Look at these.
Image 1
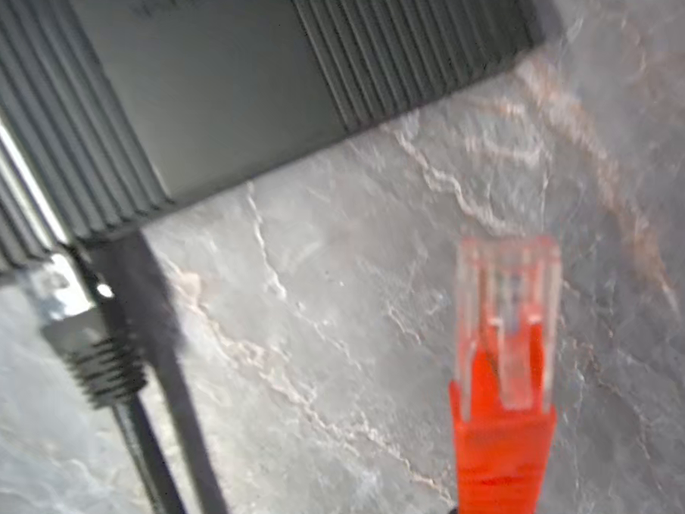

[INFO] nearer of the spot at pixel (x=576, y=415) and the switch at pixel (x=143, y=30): The switch at pixel (x=143, y=30).
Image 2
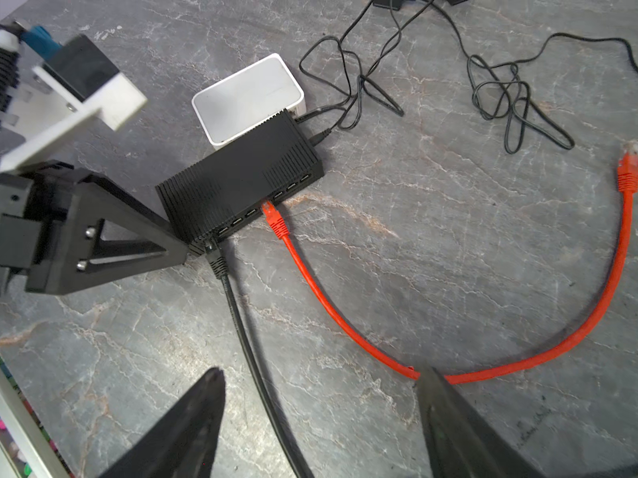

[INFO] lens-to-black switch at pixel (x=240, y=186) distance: 23.8 cm.
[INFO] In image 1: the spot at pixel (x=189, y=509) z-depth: 15.8 cm.
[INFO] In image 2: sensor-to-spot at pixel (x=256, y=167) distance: 24.2 cm.
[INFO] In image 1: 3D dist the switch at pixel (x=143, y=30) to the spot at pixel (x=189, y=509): 11.5 cm.
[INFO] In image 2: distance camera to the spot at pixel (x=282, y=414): 21.1 cm.
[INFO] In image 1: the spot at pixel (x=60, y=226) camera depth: 12.3 cm.
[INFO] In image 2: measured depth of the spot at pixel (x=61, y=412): 22.6 cm.
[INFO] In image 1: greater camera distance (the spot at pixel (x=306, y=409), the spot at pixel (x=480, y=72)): The spot at pixel (x=306, y=409).
